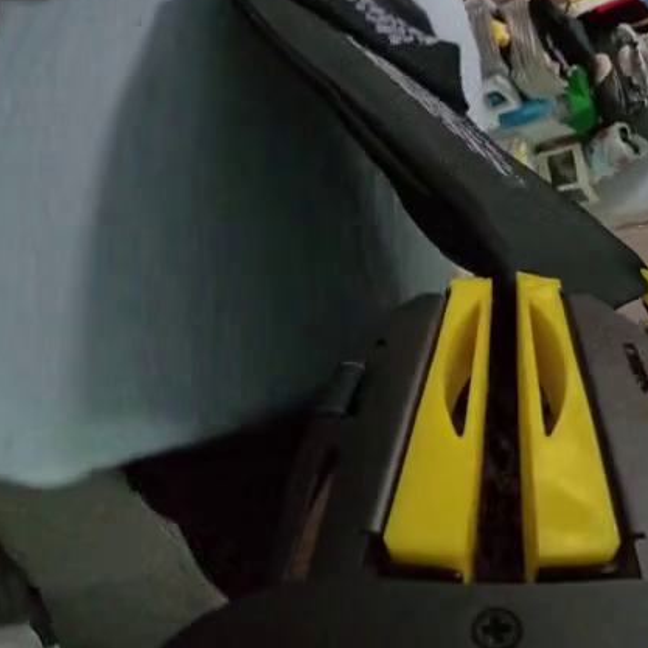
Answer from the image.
The spot at (564, 165) appears at a camera distance of 202 centimetres.
The spot at (505, 14) appears at a camera distance of 158 centimetres.
The spot at (306, 636) appears at a camera distance of 5 centimetres.
